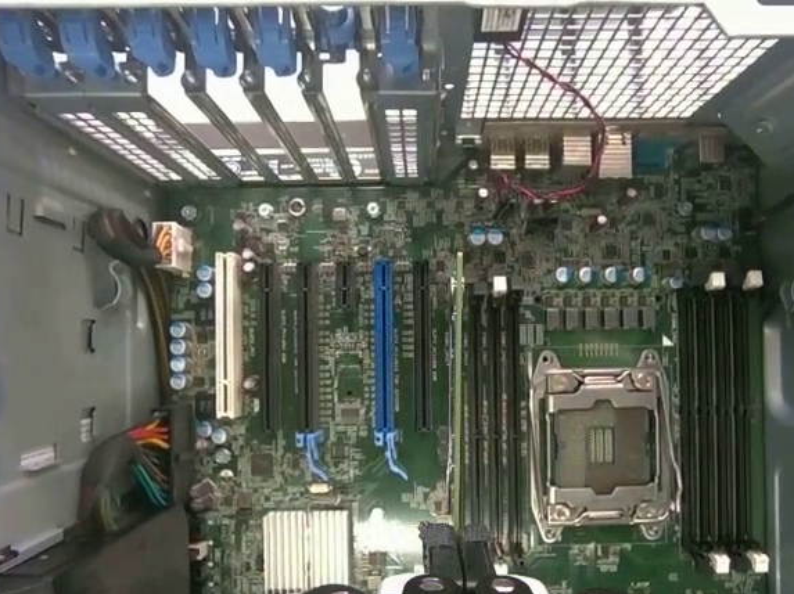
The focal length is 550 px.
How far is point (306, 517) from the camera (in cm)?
28.6
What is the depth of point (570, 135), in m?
0.27
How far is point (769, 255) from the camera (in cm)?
29.3
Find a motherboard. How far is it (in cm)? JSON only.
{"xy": [333, 298], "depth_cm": 29.5}
